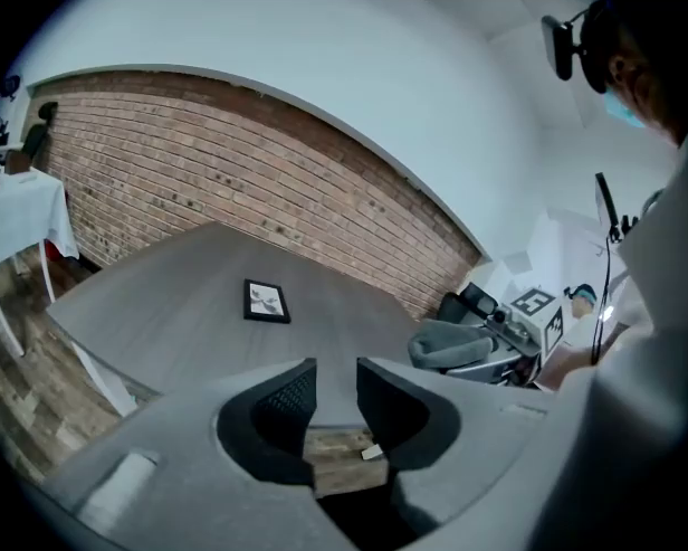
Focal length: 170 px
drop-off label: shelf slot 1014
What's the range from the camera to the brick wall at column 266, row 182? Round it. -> Close to 74 centimeters.
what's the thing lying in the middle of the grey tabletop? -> a small black picture frame
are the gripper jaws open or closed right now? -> The jaws are open, with a gap between them.
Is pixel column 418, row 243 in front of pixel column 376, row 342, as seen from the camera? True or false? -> False.
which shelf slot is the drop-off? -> The drop-off is shelf slot 1014.
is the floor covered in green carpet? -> no, it's wood-look flooring
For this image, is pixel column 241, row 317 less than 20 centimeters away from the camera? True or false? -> False.
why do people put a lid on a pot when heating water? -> The lid traps heat and steam so the water boils faster.
